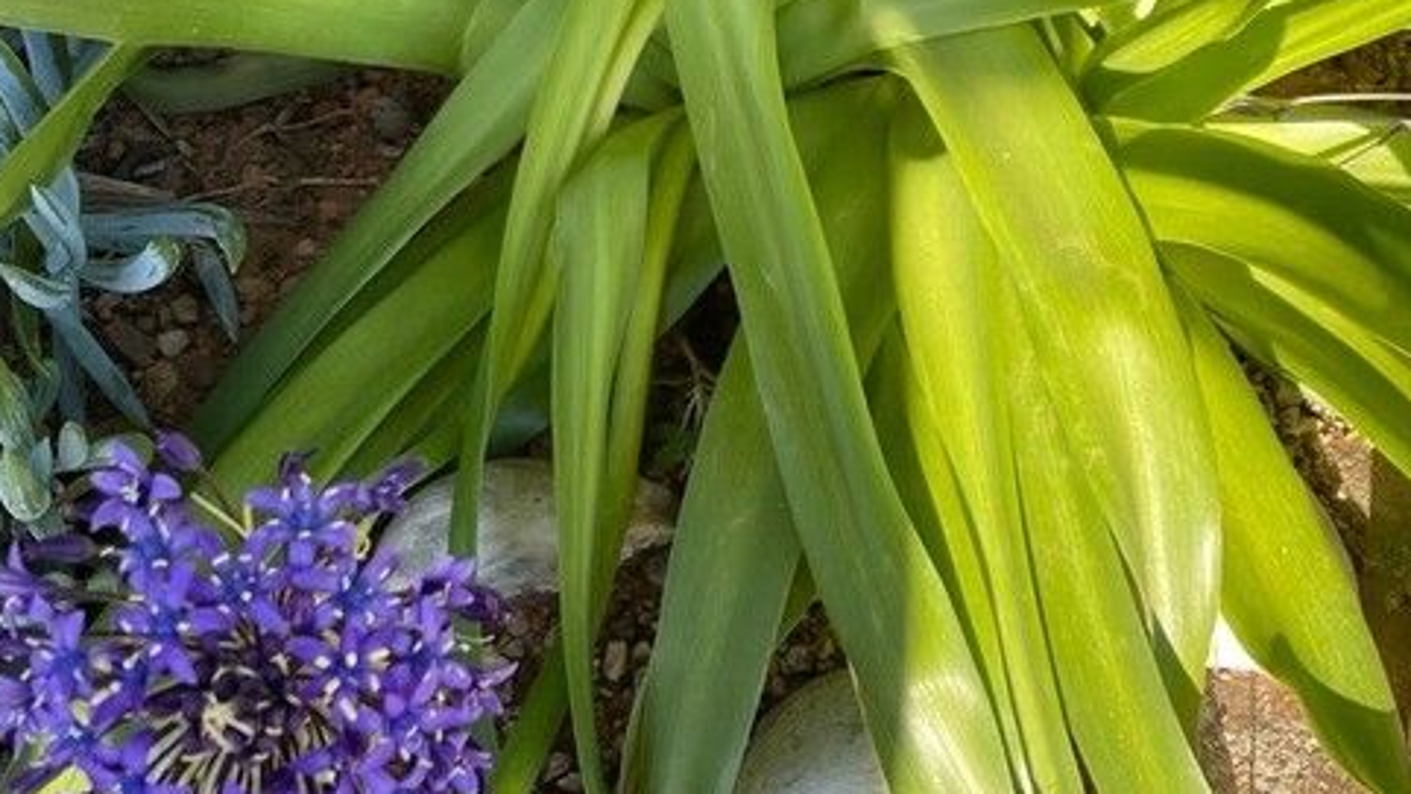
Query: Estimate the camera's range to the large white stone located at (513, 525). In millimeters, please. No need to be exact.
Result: about 1009 millimeters
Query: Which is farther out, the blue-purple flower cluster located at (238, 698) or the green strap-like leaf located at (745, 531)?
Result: the green strap-like leaf
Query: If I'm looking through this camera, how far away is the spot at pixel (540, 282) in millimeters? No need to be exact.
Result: about 936 millimeters
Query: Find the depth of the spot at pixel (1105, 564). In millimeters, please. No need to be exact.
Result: about 887 millimeters
